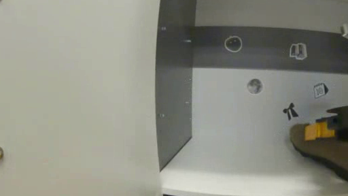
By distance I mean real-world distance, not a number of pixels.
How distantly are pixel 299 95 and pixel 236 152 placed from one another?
0.20m

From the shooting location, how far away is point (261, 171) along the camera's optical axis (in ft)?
1.05

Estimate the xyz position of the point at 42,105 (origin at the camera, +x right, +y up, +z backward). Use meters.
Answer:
(-0.085, -0.005, -0.120)

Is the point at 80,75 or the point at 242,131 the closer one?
the point at 80,75

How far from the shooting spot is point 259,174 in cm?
31.1

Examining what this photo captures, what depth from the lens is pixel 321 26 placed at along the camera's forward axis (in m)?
0.38

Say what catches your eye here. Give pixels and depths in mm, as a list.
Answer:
- open shoe cabinet (263,179): 292 mm

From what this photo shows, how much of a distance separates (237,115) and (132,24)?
34.8cm

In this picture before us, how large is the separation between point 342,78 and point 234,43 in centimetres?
26.6

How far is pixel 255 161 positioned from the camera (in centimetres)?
36.3

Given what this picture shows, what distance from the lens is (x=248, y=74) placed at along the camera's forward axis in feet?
1.49

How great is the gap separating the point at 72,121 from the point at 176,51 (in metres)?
0.28

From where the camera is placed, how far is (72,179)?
0.14 meters

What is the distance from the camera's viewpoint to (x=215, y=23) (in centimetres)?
47.0

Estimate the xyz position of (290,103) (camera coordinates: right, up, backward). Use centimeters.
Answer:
(25.4, -1.4, -42.6)

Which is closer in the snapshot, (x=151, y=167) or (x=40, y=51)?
(x=40, y=51)

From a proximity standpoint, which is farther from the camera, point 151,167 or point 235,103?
point 235,103

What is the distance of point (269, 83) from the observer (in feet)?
1.44
